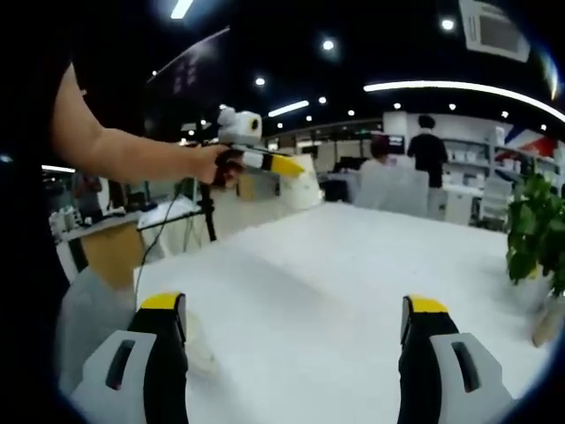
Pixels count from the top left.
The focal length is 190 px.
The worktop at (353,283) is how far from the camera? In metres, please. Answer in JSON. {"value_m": 0.429}
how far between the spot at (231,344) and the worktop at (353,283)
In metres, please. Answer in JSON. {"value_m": 0.314}
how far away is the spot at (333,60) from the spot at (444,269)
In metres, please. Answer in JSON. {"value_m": 3.439}
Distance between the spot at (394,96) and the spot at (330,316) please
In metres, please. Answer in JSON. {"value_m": 5.148}
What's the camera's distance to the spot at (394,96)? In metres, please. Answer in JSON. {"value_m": 3.508}
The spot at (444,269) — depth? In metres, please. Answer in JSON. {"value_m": 0.398}
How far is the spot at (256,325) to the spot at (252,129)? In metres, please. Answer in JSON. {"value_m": 0.371}
